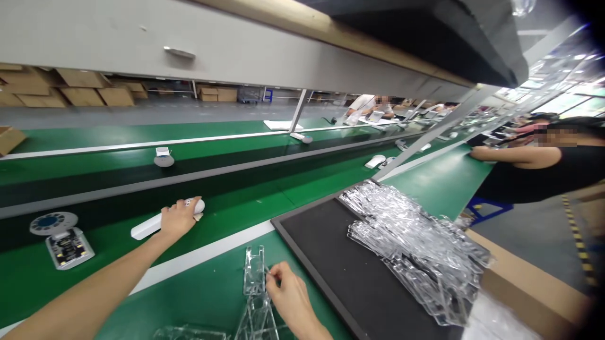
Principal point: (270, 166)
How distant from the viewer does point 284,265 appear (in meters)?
0.304

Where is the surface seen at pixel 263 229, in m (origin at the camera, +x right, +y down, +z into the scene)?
(-0.019, 0.237, 0.421)

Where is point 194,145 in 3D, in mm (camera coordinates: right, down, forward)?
(-382, -152, 749)

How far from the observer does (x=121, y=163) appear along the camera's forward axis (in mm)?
644

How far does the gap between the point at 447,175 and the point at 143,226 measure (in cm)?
156.1

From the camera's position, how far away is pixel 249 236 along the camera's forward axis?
39.7 centimetres

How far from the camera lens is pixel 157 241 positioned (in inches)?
11.15

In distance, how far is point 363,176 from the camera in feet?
2.516

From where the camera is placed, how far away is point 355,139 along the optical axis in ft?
7.280

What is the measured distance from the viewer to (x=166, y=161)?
59.5 cm

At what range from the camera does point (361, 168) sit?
2.757ft

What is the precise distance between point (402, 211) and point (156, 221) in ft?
2.468

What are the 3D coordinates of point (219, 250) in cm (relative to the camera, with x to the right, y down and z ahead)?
(-12.5, 27.3, 36.4)

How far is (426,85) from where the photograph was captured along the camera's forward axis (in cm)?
24.4
